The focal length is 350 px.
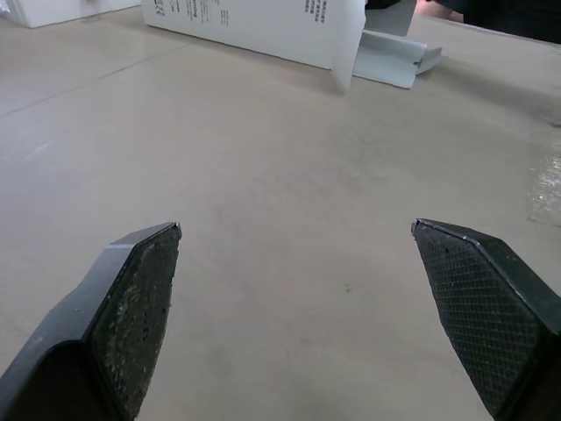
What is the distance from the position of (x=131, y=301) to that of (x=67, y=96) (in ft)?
0.928

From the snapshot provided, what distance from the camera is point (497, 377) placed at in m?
0.066

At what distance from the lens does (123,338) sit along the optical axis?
63mm

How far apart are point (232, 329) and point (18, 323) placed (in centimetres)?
8.9

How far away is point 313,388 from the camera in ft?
0.409

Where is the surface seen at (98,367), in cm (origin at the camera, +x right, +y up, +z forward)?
(-3.1, -2.7, 5.7)

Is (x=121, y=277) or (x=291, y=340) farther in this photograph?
(x=291, y=340)

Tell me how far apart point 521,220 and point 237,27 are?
323mm

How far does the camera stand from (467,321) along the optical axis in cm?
7.5

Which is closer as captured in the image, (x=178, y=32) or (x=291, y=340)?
(x=291, y=340)

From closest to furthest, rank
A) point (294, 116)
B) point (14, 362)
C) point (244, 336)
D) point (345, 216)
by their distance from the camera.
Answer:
1. point (14, 362)
2. point (244, 336)
3. point (345, 216)
4. point (294, 116)

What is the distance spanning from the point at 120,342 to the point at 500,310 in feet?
0.235

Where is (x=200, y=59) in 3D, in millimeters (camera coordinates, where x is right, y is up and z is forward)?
(-86, 157, 360)

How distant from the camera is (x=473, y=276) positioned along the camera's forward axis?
0.073 m

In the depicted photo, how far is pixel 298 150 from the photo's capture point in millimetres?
251

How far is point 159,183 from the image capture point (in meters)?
0.212

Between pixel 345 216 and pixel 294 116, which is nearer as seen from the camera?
pixel 345 216

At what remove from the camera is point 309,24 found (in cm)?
34.1

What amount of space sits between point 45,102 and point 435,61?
1.340 feet

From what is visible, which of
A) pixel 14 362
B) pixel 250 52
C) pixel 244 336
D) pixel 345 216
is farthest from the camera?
pixel 250 52

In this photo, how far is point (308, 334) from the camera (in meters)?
0.146

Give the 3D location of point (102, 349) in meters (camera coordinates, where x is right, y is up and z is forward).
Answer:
(-0.030, -0.024, 0.057)

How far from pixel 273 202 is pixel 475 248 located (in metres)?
0.143
